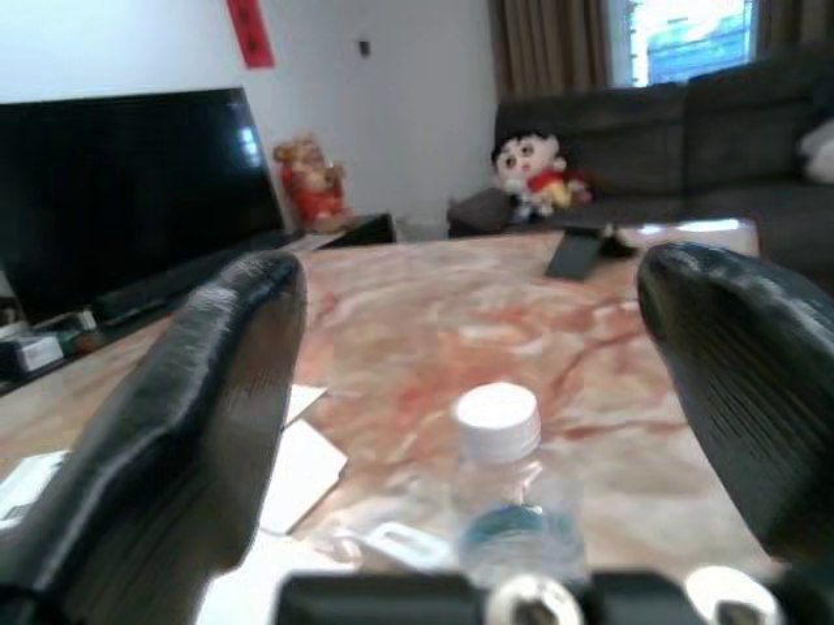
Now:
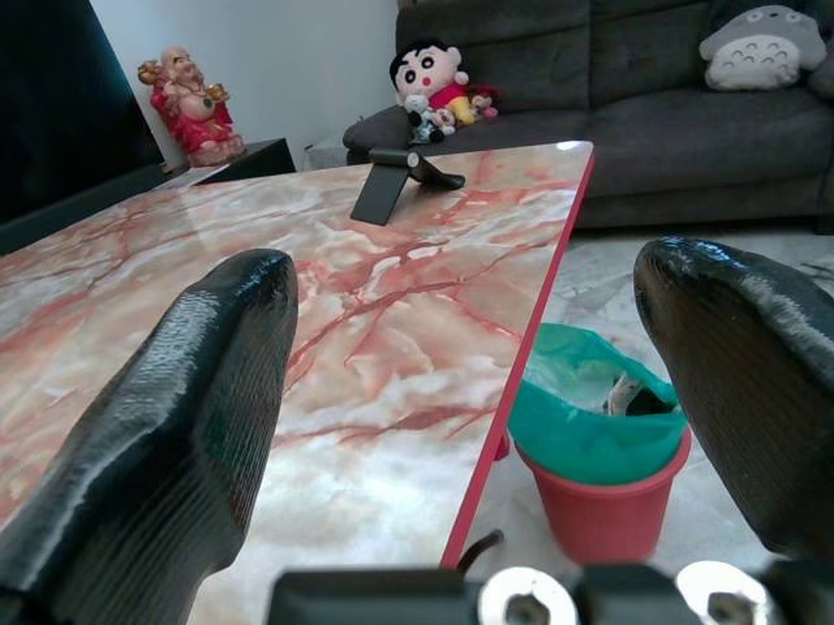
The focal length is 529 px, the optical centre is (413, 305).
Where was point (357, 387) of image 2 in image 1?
[634, 397]
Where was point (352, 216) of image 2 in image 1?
[547, 275]
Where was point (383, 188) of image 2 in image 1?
[578, 252]
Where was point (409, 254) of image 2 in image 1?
[622, 306]
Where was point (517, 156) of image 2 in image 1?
[680, 232]
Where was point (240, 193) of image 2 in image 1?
[412, 253]
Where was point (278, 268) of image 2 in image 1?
on the gripper
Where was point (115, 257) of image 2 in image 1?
[323, 299]
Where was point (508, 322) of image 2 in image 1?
hidden
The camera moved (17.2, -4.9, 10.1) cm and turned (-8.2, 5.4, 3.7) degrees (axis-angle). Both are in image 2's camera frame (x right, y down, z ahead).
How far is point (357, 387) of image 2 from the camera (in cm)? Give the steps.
In image 1: (634, 397)
Lens distortion: small
With the camera's turn undone = (634, 397) rotated by (8.2, -5.4, -3.7) degrees = (578, 306)
Disparity in x = 578 - 357 = 221 px
Pixels from centre = 578 - 413 = 165 px
Depth = (focal length × move right - pixels from centre × move ahead) / disparity = (529 × 17.2 - 165 × 10.1) / 221 = (9098.8 - 1666.5) / 221 = 7432.3 / 221 = 33.6 cm
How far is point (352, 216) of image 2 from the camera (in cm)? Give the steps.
In image 1: (547, 275)
Lens distortion: small
With the camera's turn undone = (547, 275) rotated by (8.2, -5.4, -3.7) degrees = (492, 192)
Disparity in x = 492 - 352 = 140 px
Pixels from centre = 492 - 413 = 79 px
Depth = (focal length × move right - pixels from centre × move ahead) / disparity = (529 × 17.2 - 79 × 10.1) / 140 = (9098.8 - 797.9) / 140 = 8300.9 / 140 = 59.3 cm
